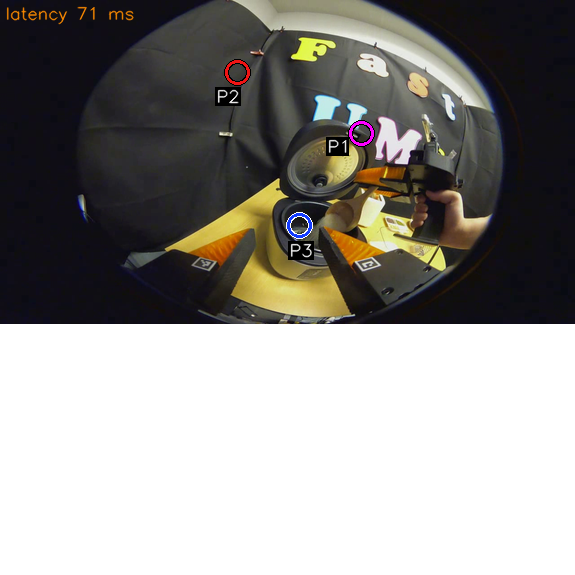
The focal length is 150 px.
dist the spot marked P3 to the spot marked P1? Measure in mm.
around 328 millimetres
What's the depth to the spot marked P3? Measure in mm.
around 393 millimetres
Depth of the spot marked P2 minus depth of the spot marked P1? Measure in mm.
around 438 millimetres
